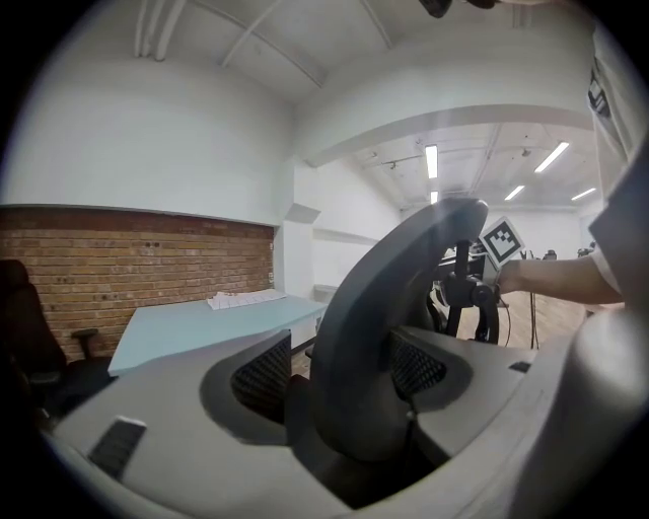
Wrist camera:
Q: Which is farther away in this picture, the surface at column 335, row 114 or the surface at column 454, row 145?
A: The surface at column 454, row 145.
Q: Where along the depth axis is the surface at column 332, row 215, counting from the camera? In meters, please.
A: About 2.25 m.
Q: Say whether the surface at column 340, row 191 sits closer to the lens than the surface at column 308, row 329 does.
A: No.
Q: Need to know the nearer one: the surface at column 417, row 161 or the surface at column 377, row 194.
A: The surface at column 417, row 161.
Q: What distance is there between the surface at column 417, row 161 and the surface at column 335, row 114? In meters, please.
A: About 2.66 m.
